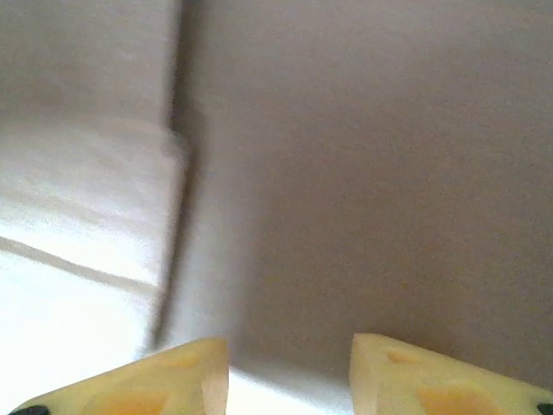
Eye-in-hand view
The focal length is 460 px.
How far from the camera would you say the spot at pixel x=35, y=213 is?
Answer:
11.2 cm
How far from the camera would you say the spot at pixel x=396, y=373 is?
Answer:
7.3 cm
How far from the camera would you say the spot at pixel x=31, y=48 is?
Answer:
10.5 cm
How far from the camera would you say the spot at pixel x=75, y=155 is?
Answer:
10.7 cm
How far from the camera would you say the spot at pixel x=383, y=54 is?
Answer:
8.6 cm
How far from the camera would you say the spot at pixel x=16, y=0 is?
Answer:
10.4 cm
